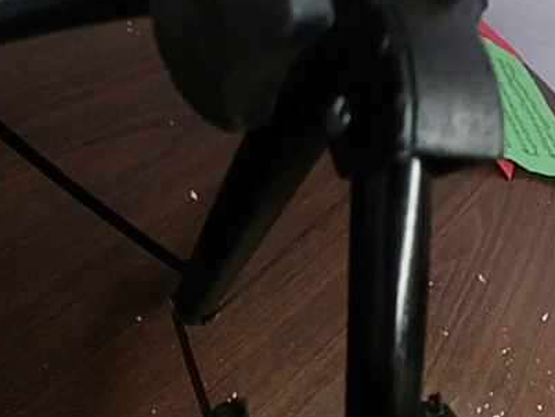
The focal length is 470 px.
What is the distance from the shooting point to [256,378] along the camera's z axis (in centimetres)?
22.0

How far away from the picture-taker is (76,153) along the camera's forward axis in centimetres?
24.9

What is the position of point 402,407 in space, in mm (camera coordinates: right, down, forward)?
(19, 31, 66)

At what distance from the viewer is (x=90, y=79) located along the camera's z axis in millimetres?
278

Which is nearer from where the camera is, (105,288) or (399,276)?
(399,276)

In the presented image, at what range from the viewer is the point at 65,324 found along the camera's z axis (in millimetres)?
200

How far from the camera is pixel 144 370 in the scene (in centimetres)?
20.4

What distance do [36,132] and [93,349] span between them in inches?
5.09

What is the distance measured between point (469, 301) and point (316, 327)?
11.8 centimetres

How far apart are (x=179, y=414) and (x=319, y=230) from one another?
13.7cm

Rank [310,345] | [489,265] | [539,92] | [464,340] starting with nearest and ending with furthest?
[310,345], [464,340], [489,265], [539,92]

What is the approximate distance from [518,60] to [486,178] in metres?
0.273

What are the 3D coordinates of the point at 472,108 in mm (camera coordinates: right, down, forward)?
(26, -13, 58)

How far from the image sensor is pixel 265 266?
0.255 m

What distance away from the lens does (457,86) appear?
57 mm

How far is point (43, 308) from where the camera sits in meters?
0.200

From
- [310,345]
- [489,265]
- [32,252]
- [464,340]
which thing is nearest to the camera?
[32,252]

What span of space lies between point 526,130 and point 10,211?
1.524ft

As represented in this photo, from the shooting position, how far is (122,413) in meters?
0.189

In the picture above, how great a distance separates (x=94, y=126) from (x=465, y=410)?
0.915 feet

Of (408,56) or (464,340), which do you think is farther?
(464,340)

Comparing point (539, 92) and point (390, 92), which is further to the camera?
point (539, 92)

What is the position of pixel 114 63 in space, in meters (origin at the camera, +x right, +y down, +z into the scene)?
(-0.112, -0.096, 0.293)
